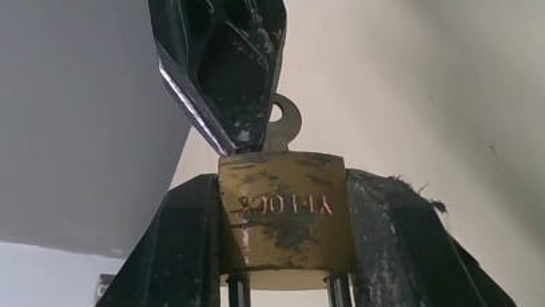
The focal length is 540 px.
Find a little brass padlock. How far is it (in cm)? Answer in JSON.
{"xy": [287, 239], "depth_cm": 8.7}
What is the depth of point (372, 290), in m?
0.080
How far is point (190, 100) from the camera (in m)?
0.110
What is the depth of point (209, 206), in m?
0.083
